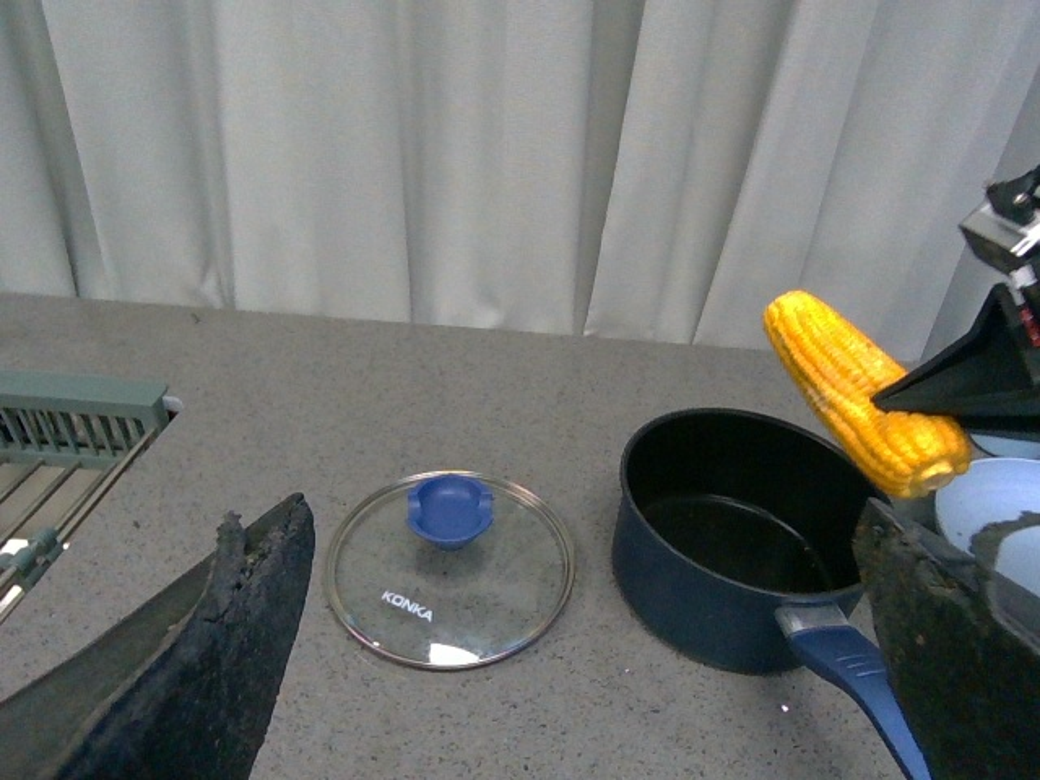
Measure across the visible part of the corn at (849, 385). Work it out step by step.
Real size ≈ 12.2 cm
Endpoints: (770, 303), (944, 483)
Apparent size = √((944 − 770)² + (483 − 303)²) = 250 px
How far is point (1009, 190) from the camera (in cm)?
24.7
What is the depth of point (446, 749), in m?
0.344
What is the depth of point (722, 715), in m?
0.370
